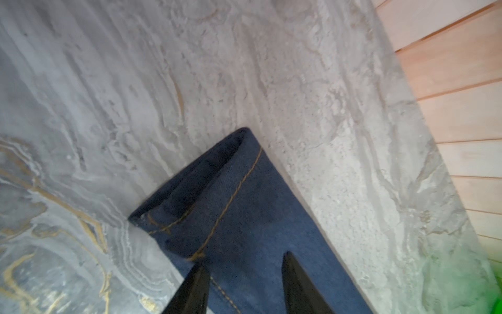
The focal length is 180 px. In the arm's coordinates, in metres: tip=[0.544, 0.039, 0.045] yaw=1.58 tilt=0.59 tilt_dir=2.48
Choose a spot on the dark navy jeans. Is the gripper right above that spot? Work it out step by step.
Dark navy jeans: pixel (225, 217)
Going straight down, the gripper lands at: (230, 245)
Gap right in the image ≈ -0.003 m
Gap up in the image ≈ 0.017 m
Image right, in the arm's axes = (cos(yaw), sin(yaw)) = (cos(1.58), sin(1.58)) = (-0.009, 1.000)
Image up, in the arm's axes = (-sin(yaw), cos(yaw)) = (-1.000, -0.009)
Move = gap right × image right + gap up × image up = -0.003 × (-0.009, 1.000) + 0.017 × (-1.000, -0.009) = (-0.017, -0.003) m
Goal = tip + move = (0.544, 0.039) + (-0.017, -0.003) = (0.527, 0.036) m
Length of the move = √((-0.017)² + (-0.003)²) = 0.017 m
Lined up (within 0.02 m)? 0.017 < 0.02, so yes
